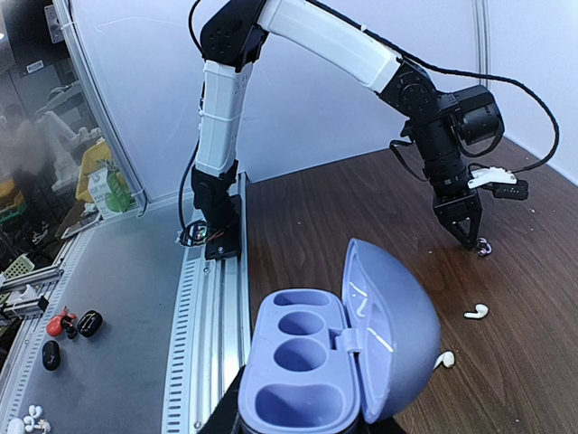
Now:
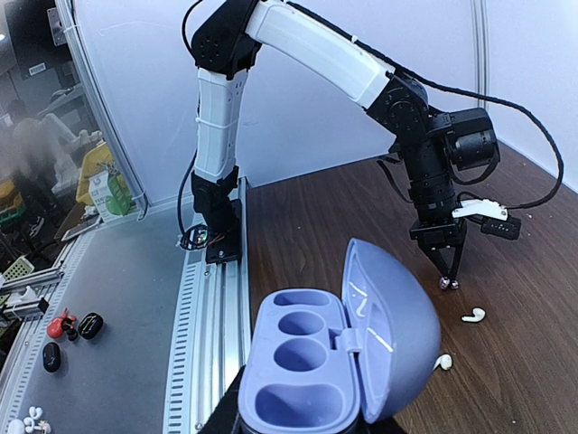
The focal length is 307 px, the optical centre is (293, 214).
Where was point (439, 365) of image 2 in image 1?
[441, 363]
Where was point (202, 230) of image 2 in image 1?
[202, 226]
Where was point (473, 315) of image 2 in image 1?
[476, 311]
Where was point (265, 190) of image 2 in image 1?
[265, 185]
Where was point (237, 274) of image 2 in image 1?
[237, 270]
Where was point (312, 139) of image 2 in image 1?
[313, 134]
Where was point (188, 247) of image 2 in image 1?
[187, 243]
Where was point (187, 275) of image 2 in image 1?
[186, 271]
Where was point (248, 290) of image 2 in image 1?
[248, 286]
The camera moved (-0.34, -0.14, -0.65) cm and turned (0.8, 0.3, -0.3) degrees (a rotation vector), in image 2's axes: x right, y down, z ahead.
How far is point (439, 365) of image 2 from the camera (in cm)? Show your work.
In image 1: (441, 363)
Lens distortion: too large to triangulate
Depth: about 30.6 cm
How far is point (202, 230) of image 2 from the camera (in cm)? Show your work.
In image 1: (202, 226)
Lens distortion: small
With the camera's turn undone = (202, 226) rotated by (-0.8, -0.3, 0.3) degrees = (200, 230)
Disparity in x = 200 - 202 = -2 px, too small to triangulate
Depth: about 64.6 cm
